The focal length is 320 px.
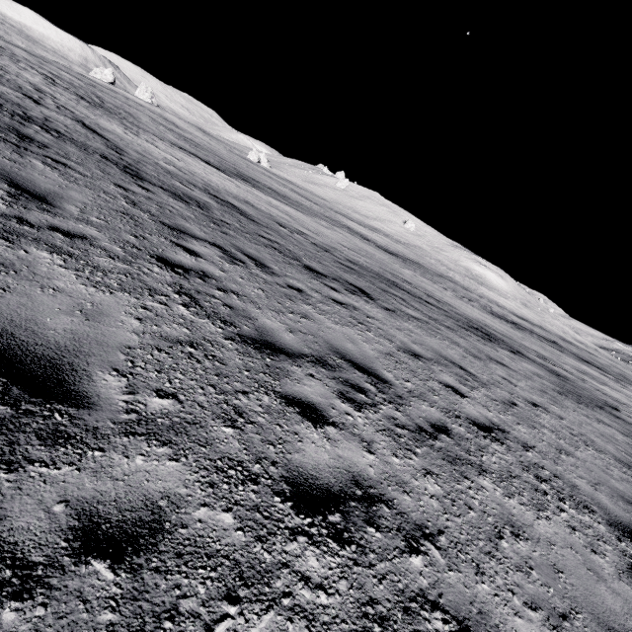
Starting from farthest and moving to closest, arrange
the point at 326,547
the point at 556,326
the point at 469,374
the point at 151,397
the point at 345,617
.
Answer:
1. the point at 556,326
2. the point at 469,374
3. the point at 151,397
4. the point at 326,547
5. the point at 345,617

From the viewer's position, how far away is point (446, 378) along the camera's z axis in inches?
265

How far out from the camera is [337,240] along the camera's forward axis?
2077cm

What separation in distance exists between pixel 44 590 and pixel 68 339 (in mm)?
1843

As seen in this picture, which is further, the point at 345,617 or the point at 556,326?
the point at 556,326

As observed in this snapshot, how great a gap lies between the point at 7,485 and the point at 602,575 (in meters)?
5.34

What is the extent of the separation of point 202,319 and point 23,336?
5.82ft

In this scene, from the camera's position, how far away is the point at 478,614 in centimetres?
227

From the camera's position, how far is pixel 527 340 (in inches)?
909

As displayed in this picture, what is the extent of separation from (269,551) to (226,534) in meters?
0.28

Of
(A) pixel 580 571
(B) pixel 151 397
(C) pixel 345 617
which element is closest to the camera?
(C) pixel 345 617

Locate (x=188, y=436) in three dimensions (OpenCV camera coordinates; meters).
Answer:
(-0.96, 0.91, 2.37)

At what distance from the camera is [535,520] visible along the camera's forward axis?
145 inches

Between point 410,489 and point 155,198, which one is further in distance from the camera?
point 155,198

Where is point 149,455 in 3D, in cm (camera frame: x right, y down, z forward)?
(-110, 92, 209)

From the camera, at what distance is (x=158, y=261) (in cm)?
488

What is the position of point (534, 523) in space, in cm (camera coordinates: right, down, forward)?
(251, 239, 363)

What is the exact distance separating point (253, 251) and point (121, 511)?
23.5 feet

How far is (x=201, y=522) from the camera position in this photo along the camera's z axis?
189 centimetres

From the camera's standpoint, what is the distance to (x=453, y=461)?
397cm

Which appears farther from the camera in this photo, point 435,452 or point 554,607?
point 435,452

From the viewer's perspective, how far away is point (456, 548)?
2723 millimetres

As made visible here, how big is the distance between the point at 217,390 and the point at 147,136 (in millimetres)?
24038
